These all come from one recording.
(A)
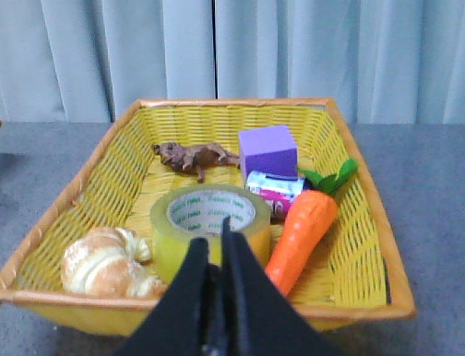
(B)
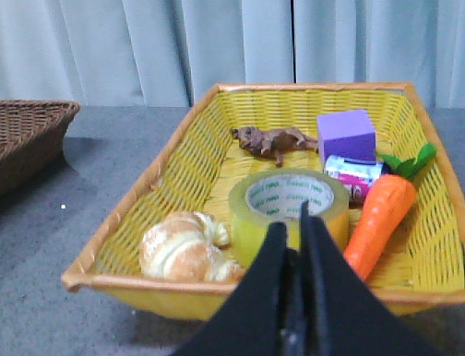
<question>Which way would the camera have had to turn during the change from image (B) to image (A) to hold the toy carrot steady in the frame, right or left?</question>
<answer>Left.</answer>
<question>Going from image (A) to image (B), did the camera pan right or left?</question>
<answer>Left.</answer>
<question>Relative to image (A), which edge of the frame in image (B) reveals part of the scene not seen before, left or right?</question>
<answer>Left.</answer>
